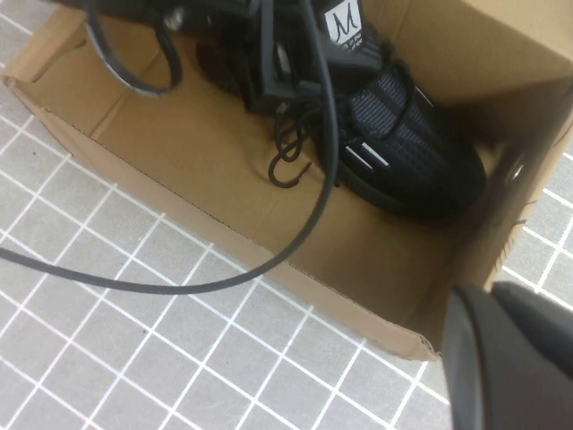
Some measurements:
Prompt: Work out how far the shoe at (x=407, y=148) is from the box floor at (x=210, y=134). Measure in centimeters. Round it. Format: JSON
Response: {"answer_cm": 17}

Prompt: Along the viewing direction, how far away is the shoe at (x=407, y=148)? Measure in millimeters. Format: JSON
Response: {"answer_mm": 415}

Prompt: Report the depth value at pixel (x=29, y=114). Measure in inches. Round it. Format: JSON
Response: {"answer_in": 19}

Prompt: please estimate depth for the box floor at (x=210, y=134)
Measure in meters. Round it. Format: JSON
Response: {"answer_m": 0.47}

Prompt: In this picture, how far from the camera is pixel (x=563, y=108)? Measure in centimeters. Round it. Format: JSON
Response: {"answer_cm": 36}

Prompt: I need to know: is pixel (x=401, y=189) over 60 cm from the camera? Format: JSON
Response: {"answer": false}

